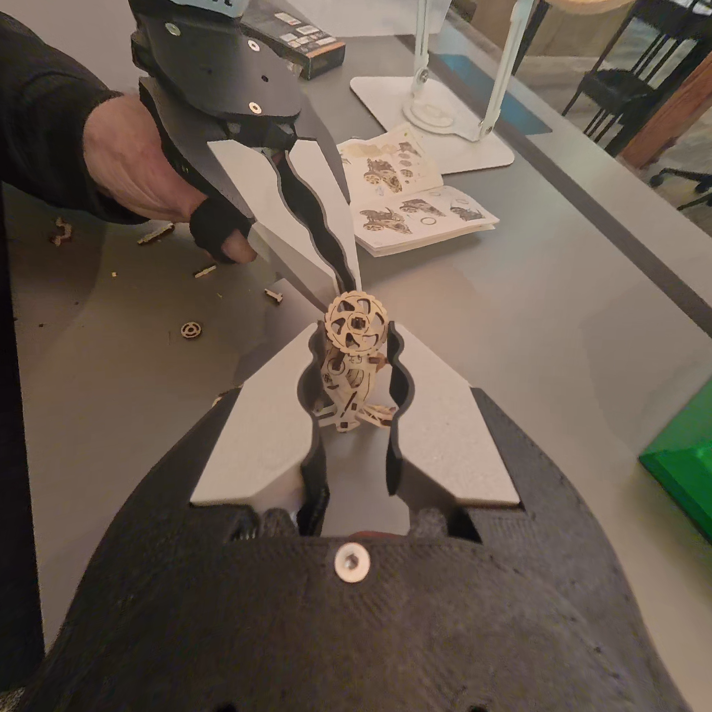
The camera is separated from the open paper instruction booklet at pixel 419,216 by 29.2 cm.
The camera is separated from the surface at 332,268 by 15.2 cm.
The camera is separated from the surface at 244,98 by 14.6 cm.
The camera is separated from the surface at 226,66 by 14.5 cm.
The camera is separated from the surface at 611,405 by 25.4 cm.
The camera is separated from the surface at 682,309 by 33.3 cm.
Seen from the camera, the surface at 392,160 lies at a depth of 33.6 cm.
